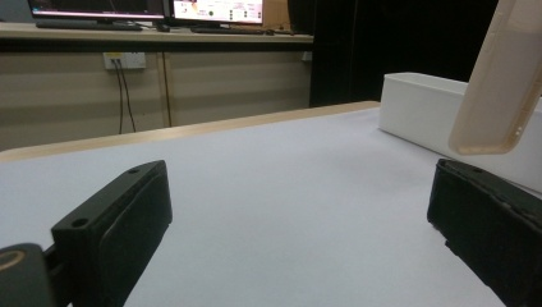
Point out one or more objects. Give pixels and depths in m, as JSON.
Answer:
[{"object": "white bin", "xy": [414, 101], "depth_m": 0.423}, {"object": "case", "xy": [505, 82], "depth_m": 0.247}]

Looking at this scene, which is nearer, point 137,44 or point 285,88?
point 137,44

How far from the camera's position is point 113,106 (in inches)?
51.50

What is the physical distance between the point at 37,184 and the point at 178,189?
14.4 centimetres

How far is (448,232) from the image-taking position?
0.273 ft

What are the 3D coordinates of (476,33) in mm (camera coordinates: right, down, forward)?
(697, -408, 936)

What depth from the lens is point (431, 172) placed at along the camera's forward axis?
0.371 meters

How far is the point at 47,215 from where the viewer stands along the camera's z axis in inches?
9.78

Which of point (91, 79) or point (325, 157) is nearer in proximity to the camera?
point (325, 157)

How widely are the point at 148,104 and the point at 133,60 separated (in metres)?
0.223

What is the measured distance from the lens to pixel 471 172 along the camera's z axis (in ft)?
0.261

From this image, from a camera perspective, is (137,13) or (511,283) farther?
(137,13)

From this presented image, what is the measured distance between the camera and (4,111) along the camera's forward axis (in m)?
1.109

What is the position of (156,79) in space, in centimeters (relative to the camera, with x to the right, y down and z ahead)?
(-57.2, -36.8, 137.6)

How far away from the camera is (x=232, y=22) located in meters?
1.754

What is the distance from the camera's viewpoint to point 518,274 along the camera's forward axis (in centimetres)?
6.2

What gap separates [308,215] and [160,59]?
1.328 m

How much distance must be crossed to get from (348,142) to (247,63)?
4.317 ft
